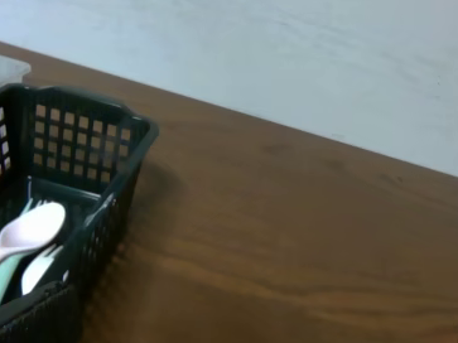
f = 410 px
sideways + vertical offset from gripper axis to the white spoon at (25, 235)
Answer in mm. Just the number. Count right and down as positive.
[-170, 88]
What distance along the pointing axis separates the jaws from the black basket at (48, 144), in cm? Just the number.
24.9
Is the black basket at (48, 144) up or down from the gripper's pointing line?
down
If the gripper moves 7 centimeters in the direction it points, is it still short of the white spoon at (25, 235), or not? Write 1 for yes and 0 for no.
1
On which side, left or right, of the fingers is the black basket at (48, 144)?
left
